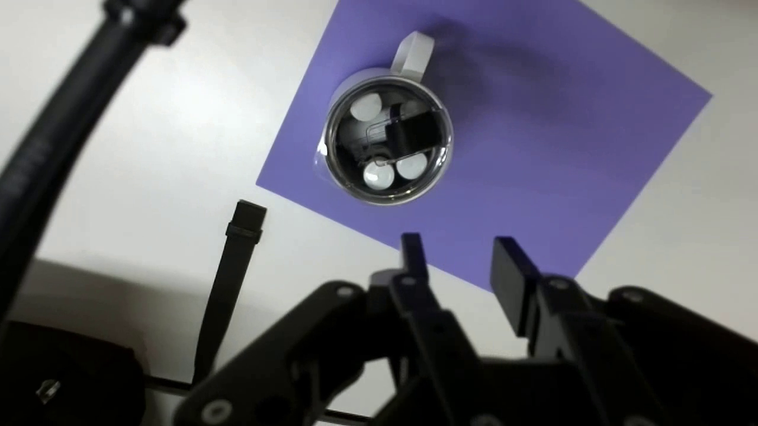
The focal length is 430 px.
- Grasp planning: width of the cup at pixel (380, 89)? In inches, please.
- 3.2 inches
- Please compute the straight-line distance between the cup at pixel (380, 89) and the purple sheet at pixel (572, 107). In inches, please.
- 8.0 inches
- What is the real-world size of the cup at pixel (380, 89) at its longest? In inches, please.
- 4.5 inches
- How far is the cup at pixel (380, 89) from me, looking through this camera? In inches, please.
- 10.7 inches
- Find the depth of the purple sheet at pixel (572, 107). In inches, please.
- 15.0 inches
